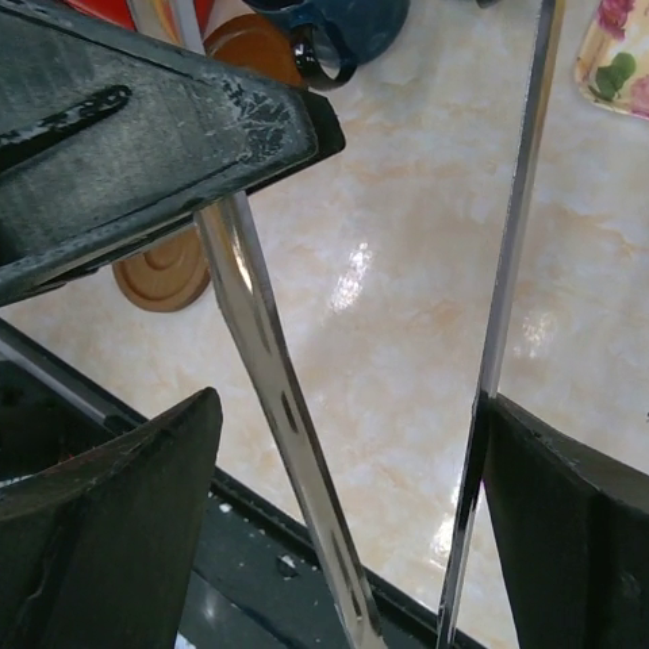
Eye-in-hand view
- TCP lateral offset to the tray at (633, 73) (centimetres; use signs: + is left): -15.5
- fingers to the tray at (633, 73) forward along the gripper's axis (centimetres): 21.4
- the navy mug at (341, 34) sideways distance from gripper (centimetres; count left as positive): 0.7
